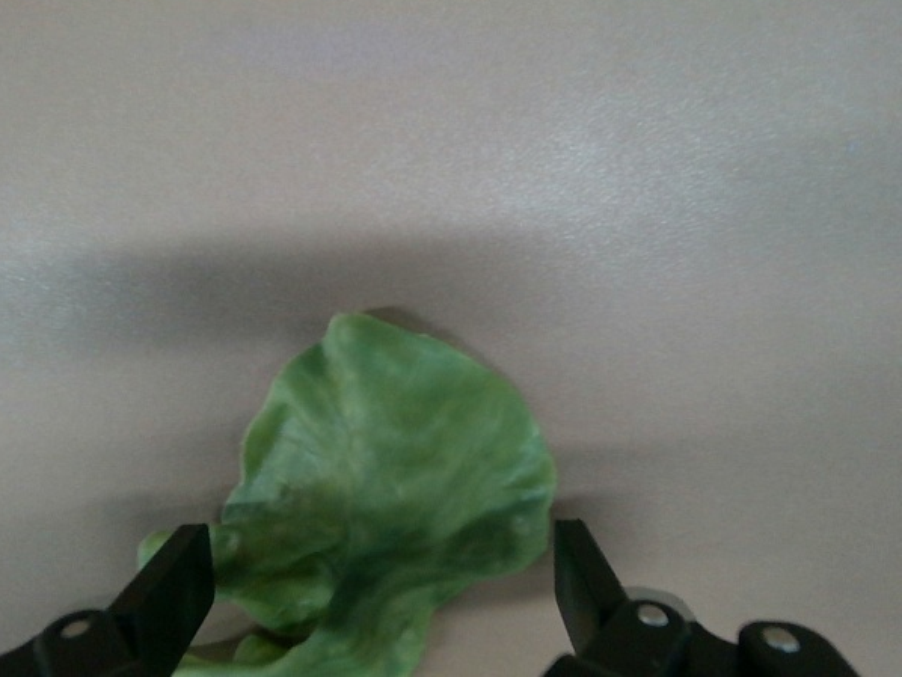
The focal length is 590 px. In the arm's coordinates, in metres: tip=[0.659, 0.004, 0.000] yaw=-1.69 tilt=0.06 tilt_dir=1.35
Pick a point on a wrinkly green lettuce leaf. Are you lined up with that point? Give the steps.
Wrinkly green lettuce leaf: pixel (394, 489)
Where the gripper would land: (384, 529)
Error right in the image ≈ 0.005 m
Error up in the image ≈ 0.017 m
Image right, in the arm's axes = (cos(yaw), sin(yaw)) = (cos(-1.69), sin(-1.69)) = (-0.119, -0.993)
Image up, in the arm's axes = (-sin(yaw), cos(yaw)) = (0.993, -0.119)
Move = error right × image right + error up × image up = 0.005 × (-0.119, -0.993) + 0.017 × (0.993, -0.119) = (0.016, -0.007) m
New position = tip + move = (0.659, 0.004) + (0.016, -0.007) = (0.675, -0.003) m
Length of the move = √(0.016² + (-0.007)²) = 0.017 m
Lined up (within 0.02 m)? 0.017 < 0.02, so yes
